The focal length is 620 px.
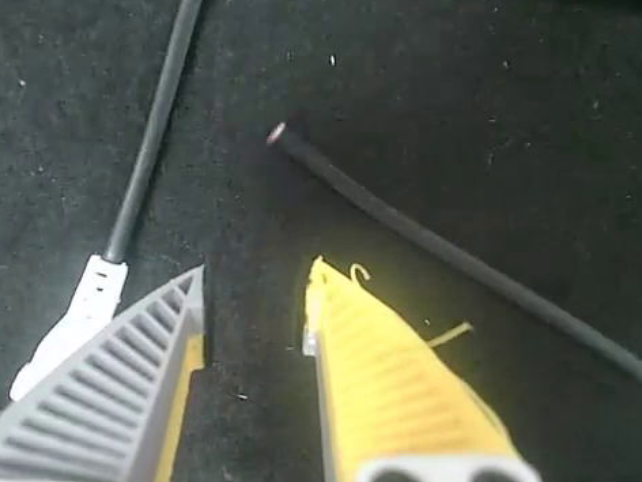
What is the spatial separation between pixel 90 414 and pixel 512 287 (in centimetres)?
11.6

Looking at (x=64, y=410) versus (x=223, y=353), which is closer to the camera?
(x=64, y=410)

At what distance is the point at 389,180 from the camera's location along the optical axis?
0.510 ft

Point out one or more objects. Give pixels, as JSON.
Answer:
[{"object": "black cable", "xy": [465, 262]}]

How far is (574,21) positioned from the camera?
0.490 feet

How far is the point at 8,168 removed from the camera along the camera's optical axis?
14.4 cm

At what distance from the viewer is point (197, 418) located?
168 millimetres

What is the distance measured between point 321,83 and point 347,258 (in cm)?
4.5

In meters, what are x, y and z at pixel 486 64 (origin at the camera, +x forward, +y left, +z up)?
(0.150, -0.040, 0.042)

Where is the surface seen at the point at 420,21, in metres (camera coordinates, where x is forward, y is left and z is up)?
(0.145, -0.024, 0.052)

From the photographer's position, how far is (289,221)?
0.510ft

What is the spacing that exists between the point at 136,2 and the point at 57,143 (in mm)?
38

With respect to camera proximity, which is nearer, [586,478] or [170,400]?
[170,400]

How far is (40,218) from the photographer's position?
0.15 metres

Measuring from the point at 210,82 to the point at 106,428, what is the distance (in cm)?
8.6

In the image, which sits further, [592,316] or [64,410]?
[592,316]

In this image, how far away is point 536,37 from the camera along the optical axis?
0.15 m

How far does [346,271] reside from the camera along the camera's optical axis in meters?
0.16
